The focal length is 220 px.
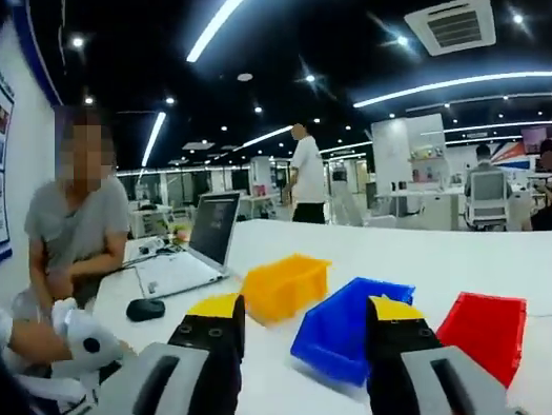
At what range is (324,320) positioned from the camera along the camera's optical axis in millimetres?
292

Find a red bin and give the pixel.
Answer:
[485, 331]

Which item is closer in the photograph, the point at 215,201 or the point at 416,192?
the point at 215,201

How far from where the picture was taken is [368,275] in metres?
0.531

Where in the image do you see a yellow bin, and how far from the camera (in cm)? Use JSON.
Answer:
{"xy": [283, 287], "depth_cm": 38.9}

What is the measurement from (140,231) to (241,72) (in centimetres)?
419.5

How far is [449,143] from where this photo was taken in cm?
414.5

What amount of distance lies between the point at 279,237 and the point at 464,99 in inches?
192.31

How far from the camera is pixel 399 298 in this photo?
11.36 inches

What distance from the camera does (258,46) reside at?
7.250 ft

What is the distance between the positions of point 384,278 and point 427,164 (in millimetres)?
3637

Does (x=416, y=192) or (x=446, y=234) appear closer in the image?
(x=446, y=234)

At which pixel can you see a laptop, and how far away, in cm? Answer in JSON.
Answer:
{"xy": [188, 255], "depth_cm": 82.4}

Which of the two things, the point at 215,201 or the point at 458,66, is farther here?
the point at 458,66

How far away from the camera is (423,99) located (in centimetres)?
336.1

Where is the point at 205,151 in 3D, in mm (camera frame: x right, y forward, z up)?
(-1938, 5664, 1487)

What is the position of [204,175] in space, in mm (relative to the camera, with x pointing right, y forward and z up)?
(-1903, 5604, 819)

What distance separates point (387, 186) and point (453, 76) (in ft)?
8.775

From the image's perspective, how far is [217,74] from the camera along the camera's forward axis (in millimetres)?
2752

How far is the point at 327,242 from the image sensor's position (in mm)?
916

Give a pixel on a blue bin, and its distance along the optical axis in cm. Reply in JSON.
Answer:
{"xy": [349, 323], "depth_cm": 32.5}
